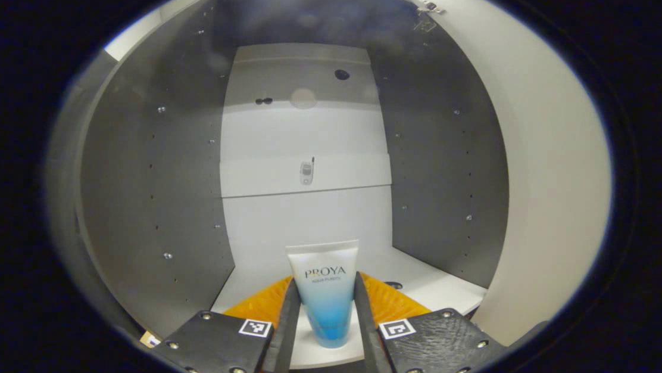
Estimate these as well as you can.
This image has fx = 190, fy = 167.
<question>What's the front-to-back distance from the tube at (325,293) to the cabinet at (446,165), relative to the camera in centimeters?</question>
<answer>roughly 12.2 cm</answer>
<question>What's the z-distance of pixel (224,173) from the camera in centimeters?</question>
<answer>roughly 33.5 cm</answer>
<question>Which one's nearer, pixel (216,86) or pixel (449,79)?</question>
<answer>pixel (449,79)</answer>
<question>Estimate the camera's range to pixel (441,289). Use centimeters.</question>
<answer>roughly 21.3 cm</answer>
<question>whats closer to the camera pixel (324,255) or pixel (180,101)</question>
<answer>pixel (324,255)</answer>
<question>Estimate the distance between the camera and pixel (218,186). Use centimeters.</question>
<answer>roughly 32.6 cm</answer>
